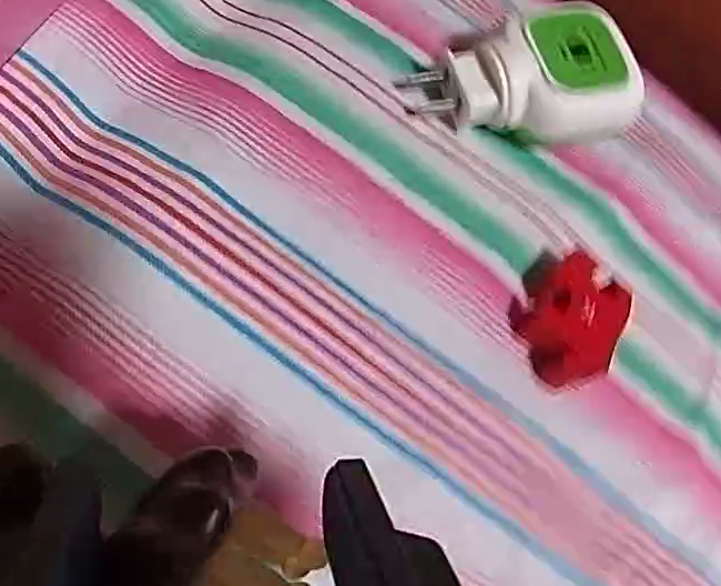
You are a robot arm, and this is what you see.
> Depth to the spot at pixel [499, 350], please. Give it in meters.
0.217 m.
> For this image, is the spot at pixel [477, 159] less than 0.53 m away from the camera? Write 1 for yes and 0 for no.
1
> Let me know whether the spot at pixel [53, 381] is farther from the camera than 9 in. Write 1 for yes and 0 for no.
0
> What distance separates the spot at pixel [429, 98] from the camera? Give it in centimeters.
25.2 cm.
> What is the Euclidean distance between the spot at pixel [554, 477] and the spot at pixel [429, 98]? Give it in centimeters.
14.3 cm.
